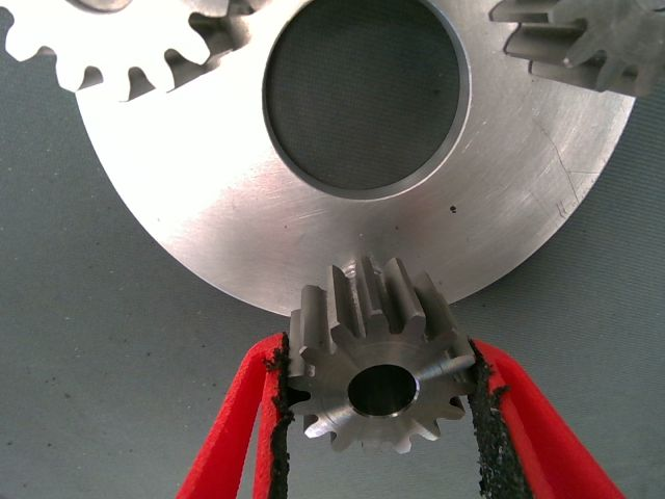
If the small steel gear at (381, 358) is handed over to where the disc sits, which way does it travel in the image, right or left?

left

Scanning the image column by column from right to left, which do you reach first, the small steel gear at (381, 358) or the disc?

the small steel gear

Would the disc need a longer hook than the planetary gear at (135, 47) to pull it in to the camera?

yes

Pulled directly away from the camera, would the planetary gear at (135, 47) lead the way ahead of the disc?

no

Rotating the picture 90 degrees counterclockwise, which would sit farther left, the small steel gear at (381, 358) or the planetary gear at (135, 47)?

the planetary gear

